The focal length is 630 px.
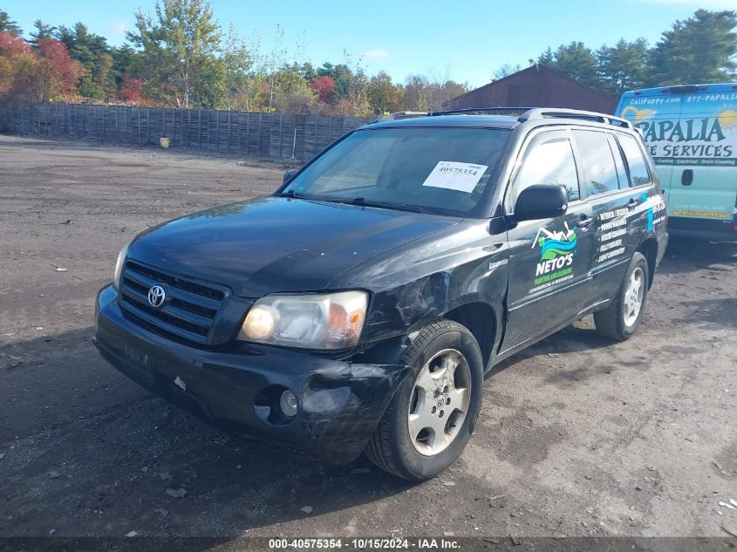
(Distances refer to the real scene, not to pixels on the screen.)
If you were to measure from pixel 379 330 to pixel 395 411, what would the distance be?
0.39 meters

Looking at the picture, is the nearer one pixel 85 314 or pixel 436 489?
pixel 436 489

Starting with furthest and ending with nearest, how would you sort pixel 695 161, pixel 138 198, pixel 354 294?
pixel 138 198 → pixel 695 161 → pixel 354 294

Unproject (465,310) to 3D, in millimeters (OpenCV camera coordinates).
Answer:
(553, 194, 3611)

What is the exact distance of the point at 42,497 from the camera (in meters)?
3.03

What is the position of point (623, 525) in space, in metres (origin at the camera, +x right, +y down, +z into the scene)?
(1.22, 1.20, 3.04)

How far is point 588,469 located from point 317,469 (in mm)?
1521

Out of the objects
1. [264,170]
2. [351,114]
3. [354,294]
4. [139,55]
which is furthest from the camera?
[139,55]

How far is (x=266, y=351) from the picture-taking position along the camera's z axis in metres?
2.80

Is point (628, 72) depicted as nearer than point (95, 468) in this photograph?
No

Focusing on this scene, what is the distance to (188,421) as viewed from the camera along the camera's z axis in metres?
3.84

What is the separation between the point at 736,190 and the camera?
345 inches

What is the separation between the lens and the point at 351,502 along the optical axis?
3117mm

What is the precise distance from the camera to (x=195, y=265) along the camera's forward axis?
3098 mm

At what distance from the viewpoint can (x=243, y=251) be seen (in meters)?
3.15

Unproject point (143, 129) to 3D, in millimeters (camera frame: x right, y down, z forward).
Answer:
(-13458, -8764, 37844)

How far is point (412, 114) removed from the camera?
5266 mm

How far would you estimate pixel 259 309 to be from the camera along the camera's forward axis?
2.83 metres

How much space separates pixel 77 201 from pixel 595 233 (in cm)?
1130

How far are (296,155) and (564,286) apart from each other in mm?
28834

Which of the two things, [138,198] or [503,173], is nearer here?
[503,173]

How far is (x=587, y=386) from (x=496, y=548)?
2247 millimetres

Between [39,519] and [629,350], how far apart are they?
15.6 feet
